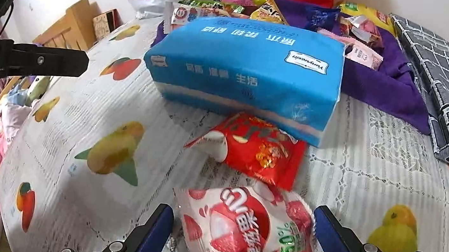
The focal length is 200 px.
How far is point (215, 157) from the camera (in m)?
0.122
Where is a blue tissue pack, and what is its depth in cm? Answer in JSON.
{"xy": [246, 71], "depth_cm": 11.2}
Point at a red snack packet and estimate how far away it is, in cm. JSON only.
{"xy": [258, 149], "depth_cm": 11.3}
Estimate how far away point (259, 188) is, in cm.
10.6
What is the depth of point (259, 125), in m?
0.129
